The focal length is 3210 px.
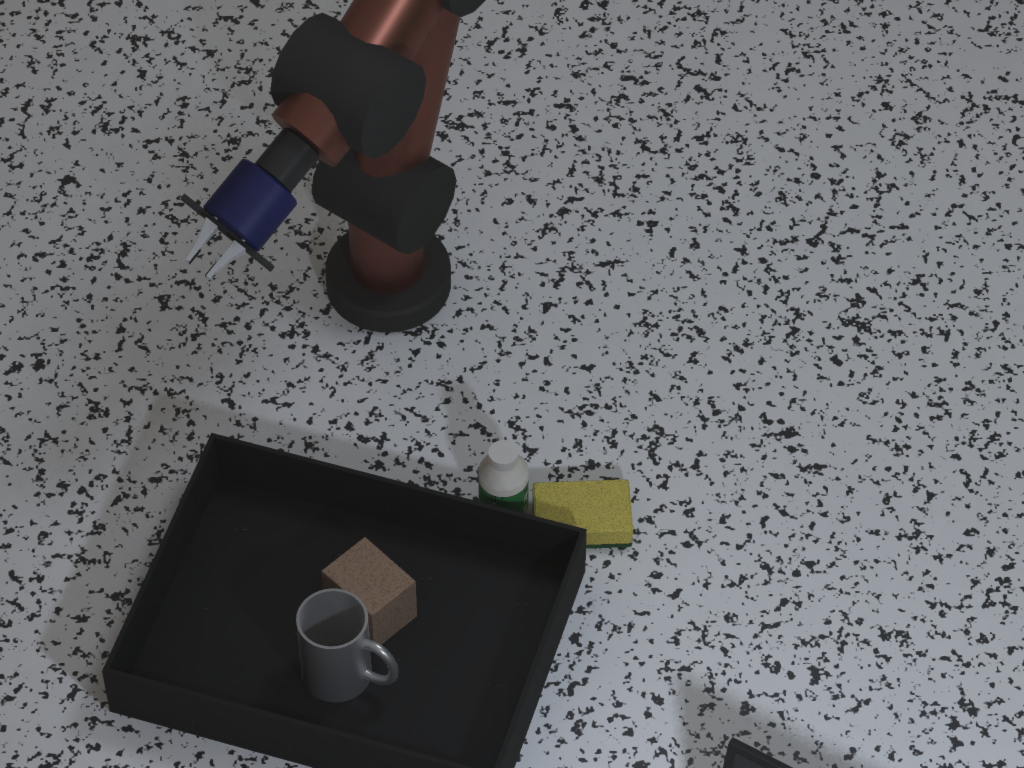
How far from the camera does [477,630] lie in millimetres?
3220

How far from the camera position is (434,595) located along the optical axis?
127.76 inches

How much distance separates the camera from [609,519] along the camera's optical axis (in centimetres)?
326.7

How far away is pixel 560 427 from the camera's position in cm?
337.6

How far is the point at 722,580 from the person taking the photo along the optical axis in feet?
10.695

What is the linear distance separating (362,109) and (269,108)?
59.8cm

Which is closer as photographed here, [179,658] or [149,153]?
[179,658]

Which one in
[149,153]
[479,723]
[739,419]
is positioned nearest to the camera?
[479,723]

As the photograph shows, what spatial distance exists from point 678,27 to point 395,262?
53.6cm

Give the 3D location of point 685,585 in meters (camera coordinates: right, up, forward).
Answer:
(0.176, -0.204, 3.256)

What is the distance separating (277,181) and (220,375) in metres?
0.390

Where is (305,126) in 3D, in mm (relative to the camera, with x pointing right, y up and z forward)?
(-198, 247, 3084)

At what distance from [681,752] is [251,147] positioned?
2.986ft

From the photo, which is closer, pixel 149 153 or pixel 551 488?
pixel 551 488

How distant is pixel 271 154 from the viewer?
3101 millimetres

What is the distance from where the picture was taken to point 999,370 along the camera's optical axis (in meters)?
3.422

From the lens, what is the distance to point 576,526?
3.261m

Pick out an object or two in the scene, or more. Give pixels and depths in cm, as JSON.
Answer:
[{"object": "box", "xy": [375, 588], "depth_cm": 317.3}, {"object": "bottle", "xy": [504, 477], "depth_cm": 323.3}]
